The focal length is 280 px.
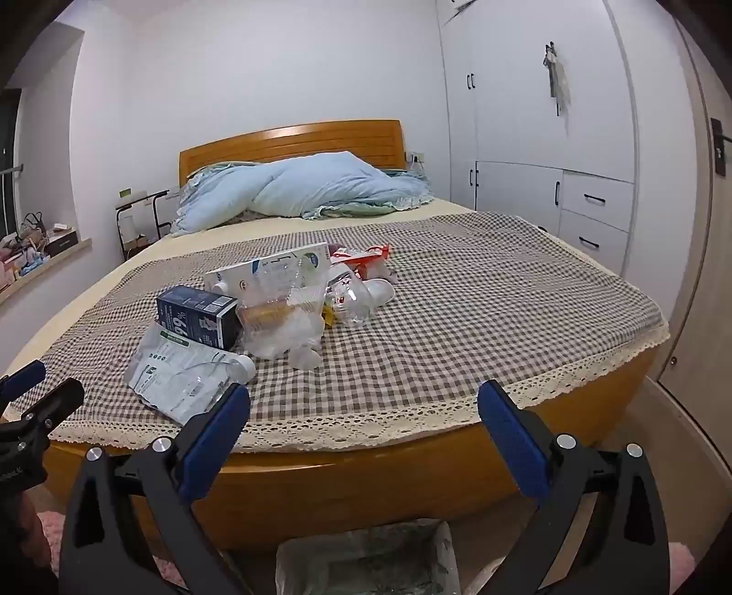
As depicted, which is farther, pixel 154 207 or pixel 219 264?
pixel 154 207

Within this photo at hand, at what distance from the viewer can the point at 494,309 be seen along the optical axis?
0.417m

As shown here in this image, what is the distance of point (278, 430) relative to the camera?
0.246m

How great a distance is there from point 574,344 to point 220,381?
18.50 inches

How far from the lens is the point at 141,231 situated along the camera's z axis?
1.619 m

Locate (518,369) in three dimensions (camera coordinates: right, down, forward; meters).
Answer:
(0.185, 0.078, 0.297)

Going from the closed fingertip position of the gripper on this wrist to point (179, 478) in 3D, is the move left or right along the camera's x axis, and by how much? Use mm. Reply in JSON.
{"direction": "left", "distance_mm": 57}

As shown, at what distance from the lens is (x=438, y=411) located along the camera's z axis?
262 mm

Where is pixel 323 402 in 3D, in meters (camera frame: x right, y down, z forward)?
(-0.041, 0.101, 0.276)

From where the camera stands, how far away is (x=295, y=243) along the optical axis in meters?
0.852

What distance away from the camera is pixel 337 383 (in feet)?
0.984

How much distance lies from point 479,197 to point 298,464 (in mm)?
2017

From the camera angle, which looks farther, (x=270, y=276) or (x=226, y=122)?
(x=226, y=122)

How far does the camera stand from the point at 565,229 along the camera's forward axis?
1.078 metres

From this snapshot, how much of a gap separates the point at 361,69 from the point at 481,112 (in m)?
0.998

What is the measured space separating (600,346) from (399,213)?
3.317 feet

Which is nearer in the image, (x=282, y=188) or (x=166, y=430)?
(x=166, y=430)

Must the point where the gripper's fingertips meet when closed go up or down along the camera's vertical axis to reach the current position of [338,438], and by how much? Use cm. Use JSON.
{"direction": "down", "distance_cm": 9.0}

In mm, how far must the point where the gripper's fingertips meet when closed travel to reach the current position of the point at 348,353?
219

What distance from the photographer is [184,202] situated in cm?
151.0

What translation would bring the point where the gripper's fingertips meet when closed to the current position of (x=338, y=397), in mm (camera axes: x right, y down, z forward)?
(-27, 61, 151)

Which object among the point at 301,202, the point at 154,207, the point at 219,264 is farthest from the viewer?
the point at 154,207

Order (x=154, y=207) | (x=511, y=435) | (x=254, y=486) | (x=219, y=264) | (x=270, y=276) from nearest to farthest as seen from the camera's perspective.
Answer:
(x=511, y=435), (x=254, y=486), (x=270, y=276), (x=219, y=264), (x=154, y=207)

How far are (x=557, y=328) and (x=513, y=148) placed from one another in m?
1.444

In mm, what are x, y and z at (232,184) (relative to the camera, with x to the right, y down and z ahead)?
(-766, -696, 1420)

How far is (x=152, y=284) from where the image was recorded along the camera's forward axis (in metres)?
0.653

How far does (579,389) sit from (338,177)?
4.085ft
